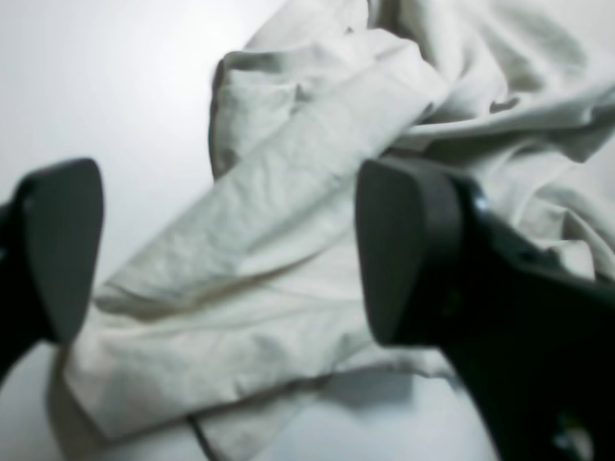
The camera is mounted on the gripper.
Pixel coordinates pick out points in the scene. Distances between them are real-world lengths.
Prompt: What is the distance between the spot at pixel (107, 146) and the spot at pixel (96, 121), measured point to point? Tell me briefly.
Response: Just about 1.3cm.

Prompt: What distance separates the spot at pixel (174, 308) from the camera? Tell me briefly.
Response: 19.7cm.

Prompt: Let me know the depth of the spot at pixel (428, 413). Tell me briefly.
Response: Depth: 28.4cm.

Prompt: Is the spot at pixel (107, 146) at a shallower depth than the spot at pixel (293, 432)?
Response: Yes

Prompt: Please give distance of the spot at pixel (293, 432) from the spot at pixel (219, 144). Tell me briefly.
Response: Roughly 15.4cm.

